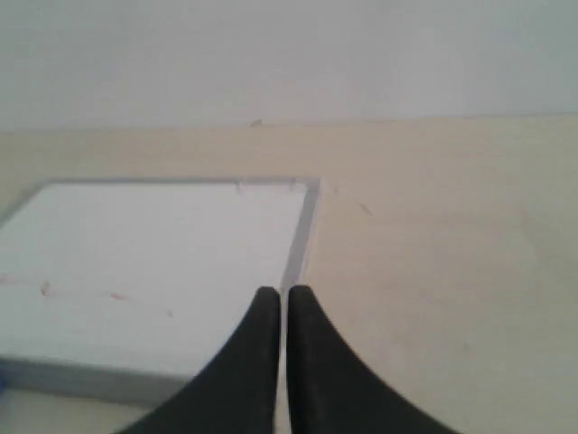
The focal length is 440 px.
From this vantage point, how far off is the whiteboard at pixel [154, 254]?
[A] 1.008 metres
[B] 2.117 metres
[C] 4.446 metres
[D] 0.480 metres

[D] 0.480 metres

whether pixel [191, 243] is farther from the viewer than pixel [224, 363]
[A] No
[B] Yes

[B] Yes

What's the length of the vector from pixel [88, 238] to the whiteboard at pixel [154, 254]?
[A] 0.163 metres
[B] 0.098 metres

[B] 0.098 metres

